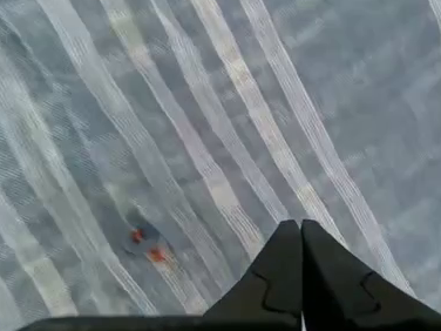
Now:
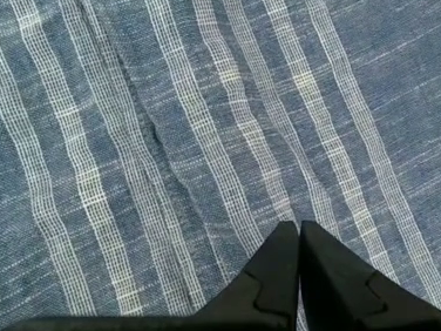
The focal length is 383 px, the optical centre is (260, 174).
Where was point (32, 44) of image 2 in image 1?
out of view
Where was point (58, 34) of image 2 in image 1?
out of view
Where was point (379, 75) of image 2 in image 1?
out of view
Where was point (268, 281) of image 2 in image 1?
on the gripper
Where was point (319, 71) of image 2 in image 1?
out of view
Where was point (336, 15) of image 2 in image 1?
out of view
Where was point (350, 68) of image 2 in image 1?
out of view
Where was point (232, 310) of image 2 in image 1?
on the gripper
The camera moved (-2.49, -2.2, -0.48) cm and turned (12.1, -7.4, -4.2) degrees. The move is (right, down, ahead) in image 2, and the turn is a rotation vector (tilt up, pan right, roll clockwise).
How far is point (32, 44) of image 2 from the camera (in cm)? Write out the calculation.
Same point in image 1: out of view, so can't triangulate
Depth ≈ 14.6 cm
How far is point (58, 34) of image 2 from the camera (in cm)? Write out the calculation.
Same point in image 1: out of view, so can't triangulate
Depth ≈ 14.6 cm
